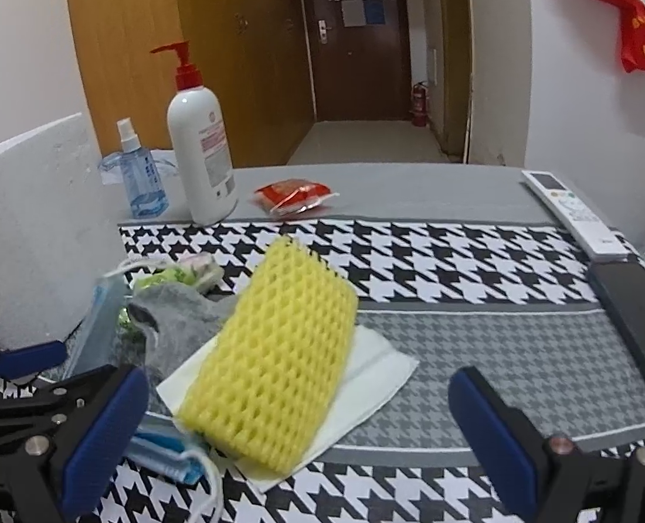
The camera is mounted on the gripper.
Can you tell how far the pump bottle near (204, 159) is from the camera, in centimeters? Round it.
34 centimeters
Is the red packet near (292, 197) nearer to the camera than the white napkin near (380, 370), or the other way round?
the white napkin
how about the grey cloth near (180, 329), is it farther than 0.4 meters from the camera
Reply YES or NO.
NO
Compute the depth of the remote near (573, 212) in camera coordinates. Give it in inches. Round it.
12 inches
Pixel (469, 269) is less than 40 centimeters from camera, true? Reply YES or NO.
YES
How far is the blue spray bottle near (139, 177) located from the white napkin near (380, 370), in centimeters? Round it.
36 centimeters
